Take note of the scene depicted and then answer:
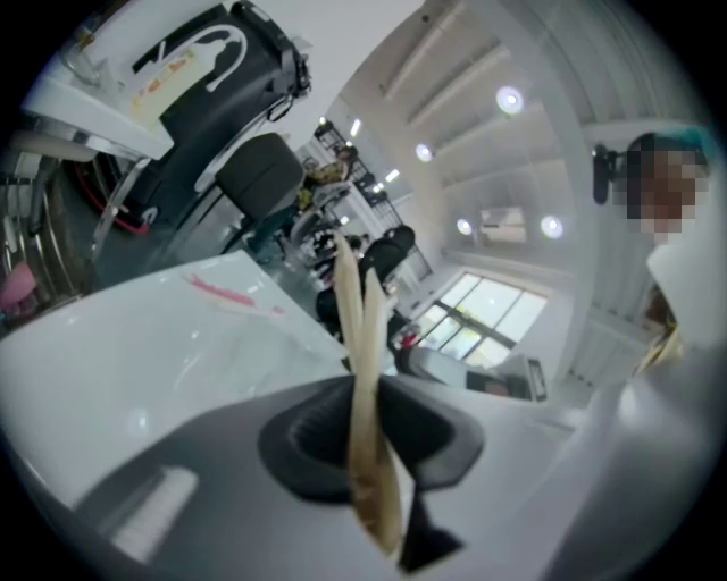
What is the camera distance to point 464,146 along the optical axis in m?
3.758

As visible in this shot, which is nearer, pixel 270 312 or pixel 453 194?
pixel 270 312

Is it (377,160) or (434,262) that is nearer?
(377,160)

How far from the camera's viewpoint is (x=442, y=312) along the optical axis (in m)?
5.402

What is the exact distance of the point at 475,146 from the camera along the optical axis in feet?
11.469

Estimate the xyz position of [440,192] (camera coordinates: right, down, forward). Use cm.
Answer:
(269.2, -356.3, 538.6)

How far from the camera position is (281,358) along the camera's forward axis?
0.699ft

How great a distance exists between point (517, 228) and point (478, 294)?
233.8cm

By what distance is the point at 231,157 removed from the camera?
0.597 meters

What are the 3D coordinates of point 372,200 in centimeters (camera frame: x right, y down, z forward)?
(21.3, -300.0, 525.9)

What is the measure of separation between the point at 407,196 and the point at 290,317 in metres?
6.244

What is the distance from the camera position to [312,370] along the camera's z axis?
0.260 m

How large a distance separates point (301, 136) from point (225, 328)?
429.6 centimetres

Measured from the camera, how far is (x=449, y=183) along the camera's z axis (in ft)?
16.783

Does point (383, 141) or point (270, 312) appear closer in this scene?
point (270, 312)

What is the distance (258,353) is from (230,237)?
5.559ft

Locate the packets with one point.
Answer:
(354, 305)

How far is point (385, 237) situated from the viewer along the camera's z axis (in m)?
1.124
